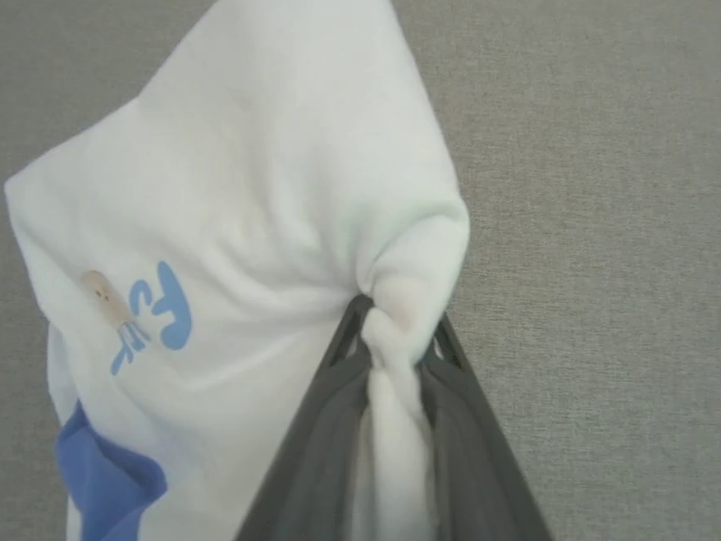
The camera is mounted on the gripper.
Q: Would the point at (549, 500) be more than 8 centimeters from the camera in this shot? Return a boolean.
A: True
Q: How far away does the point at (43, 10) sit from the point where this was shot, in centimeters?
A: Approximately 23.4 centimeters.
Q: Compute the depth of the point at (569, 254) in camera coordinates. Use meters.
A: Approximately 0.187 meters.
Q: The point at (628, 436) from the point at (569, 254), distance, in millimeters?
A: Approximately 83 millimeters.
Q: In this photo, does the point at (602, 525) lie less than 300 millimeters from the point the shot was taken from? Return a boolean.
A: True
